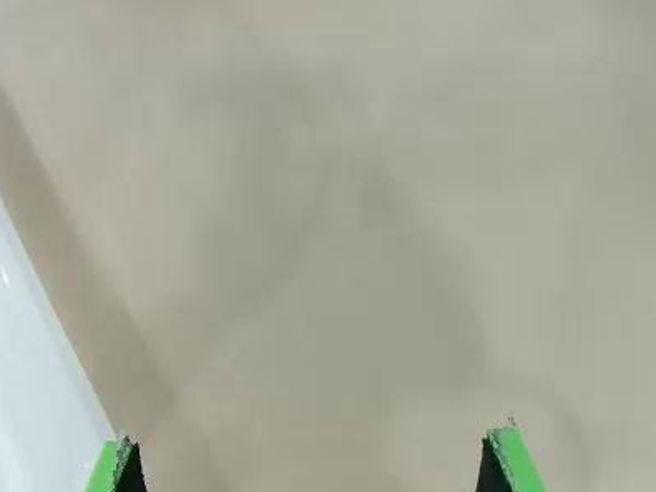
* **the spot at pixel (88, 218) distance from lens:** 26 cm
* **spatial distance the spot at pixel (291, 246) to the spot at pixel (424, 308):** 6 cm
* **camera range to the spot at pixel (424, 308):** 24 cm
